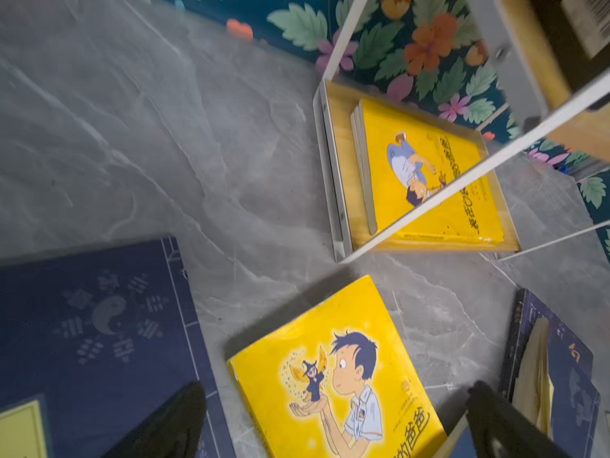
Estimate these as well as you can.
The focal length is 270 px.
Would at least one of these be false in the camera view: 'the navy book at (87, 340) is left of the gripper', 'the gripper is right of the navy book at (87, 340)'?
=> no
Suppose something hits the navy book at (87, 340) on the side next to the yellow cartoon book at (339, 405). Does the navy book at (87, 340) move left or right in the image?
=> left
